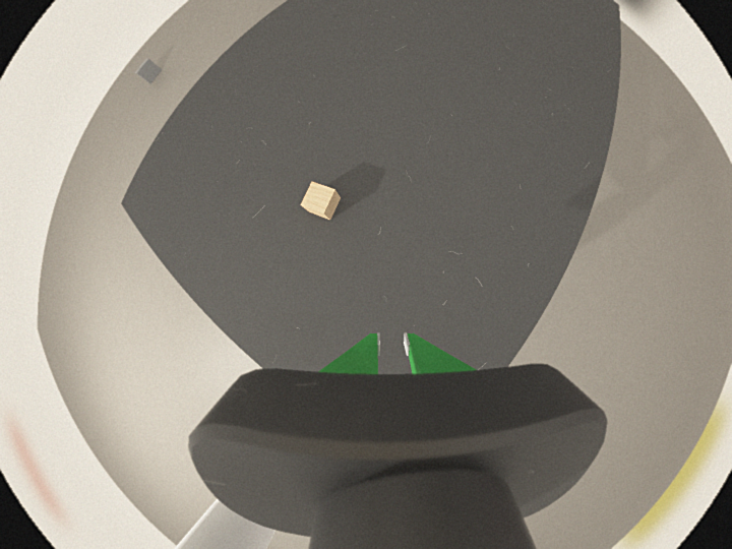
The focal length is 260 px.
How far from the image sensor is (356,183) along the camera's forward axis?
25.0cm

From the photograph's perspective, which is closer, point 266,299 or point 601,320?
point 266,299

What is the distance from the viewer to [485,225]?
234mm

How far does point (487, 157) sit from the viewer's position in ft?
0.77

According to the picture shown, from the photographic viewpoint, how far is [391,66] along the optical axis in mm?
249

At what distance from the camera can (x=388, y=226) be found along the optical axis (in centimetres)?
24.5

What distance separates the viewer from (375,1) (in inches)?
10.06

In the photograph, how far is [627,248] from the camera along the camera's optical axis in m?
0.93

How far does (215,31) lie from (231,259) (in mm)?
2786

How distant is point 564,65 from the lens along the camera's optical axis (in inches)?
8.61

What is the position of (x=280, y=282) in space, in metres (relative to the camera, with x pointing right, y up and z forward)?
(-0.089, -0.008, 0.256)

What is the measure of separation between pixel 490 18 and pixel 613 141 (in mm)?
1616

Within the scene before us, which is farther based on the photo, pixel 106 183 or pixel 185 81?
pixel 106 183

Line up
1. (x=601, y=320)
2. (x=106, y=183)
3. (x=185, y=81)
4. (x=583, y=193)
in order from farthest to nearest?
(x=106, y=183), (x=185, y=81), (x=601, y=320), (x=583, y=193)

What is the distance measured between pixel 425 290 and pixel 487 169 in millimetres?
144

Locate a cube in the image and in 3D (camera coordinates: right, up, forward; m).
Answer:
(320, 200), at (-0.041, 0.068, 0.227)

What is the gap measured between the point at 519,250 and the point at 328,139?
9.17 inches

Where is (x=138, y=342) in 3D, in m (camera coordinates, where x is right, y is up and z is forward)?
(-1.603, -0.477, 1.274)
